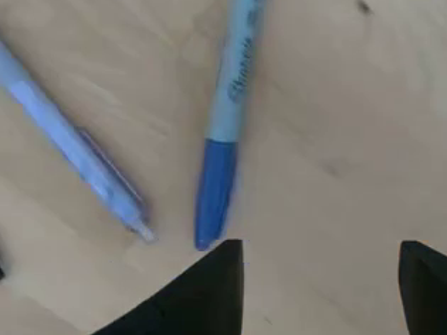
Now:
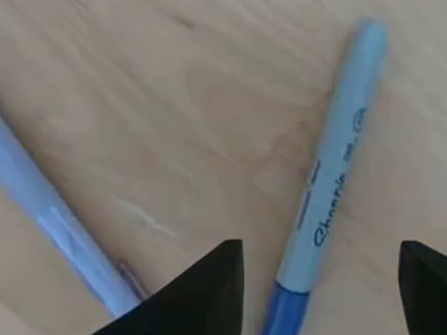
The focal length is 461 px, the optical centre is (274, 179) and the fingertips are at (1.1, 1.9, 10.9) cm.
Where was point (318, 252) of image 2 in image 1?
[237, 107]
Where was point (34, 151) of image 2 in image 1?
[6, 38]
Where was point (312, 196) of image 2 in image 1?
[226, 60]
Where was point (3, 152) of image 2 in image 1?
out of view
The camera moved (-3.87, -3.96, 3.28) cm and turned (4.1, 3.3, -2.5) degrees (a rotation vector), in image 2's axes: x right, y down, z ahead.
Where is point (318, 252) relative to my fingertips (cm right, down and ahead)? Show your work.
Same point in image 1: (237, 107)
Lens distortion: small
Without the rotation = (237, 107) rotated by (-4.1, -3.3, 2.5) degrees = (213, 138)
Shift in y = 138 - 252 = -114 px
Pixels from centre = 138 - 179 = -41 px
Depth = (focal length * move down - pixels from centre * move ahead) / shift = (461 * (-3.96) - (-41) * 3.28) / (-114) = (-1825.56 - (-134.48)) / (-114) = -1691.08 / (-114) = 14.8 cm
Right of the camera = (x - centre x) * depth / focal length = (318 - 274) * 14.8 / 461 = 1.4 cm
Down from the camera = (y - centre y) * depth / focal length = (252 - 179) * 14.8 / 461 = 2.3 cm
From the fingertips = (right, down, depth) - fingertips = (1.4, 2.3, 14.8) - (1.1, 1.9, 10.9) = (0.3, 0.4, 3.9) cm
If I closed now, would that point be between the fingertips? no
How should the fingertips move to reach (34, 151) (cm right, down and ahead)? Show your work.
Same point in image 1: (6, 38)
Lens distortion: small
Without the rotation = (6, 38) rotated by (-4.1, -3.3, 2.5) degrees = (-19, 57)
Shift in y = 57 - 151 = -94 px
Pixels from centre = 57 - 179 = -122 px
Depth = (focal length * move down - pixels from centre * move ahead) / shift = (461 * (-3.96) - (-122) * 3.28) / (-94) = (-1825.56 - (-400.16)) / (-94) = -1425.4 / (-94) = 15.2 cm
Right of the camera = (x - centre x) * depth / focal length = (34 - 274) * 15.2 / 461 = -7.9 cm
Down from the camera = (y - centre y) * depth / focal length = (151 - 179) * 15.2 / 461 = -0.9 cm
From the fingertips = (right, down, depth) - fingertips = (-7.9, -0.9, 15.2) - (1.1, 1.9, 10.9) = (-9.0, -2.8, 4.3) cm
If I closed now, would that point be between the fingertips? no
